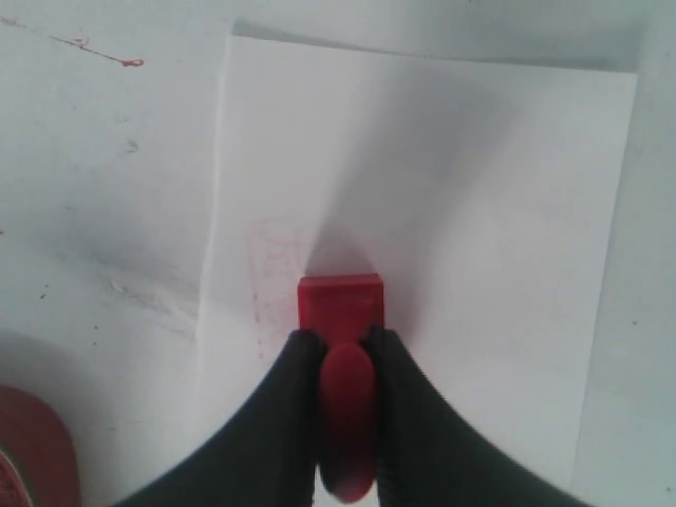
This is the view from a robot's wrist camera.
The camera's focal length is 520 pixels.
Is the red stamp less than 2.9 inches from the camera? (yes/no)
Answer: No.
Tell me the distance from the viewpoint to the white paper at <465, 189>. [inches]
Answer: Roughly 5.4 inches.
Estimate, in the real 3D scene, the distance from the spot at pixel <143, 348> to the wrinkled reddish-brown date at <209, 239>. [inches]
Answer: No wrinkled reddish-brown date in view, so I can't say.
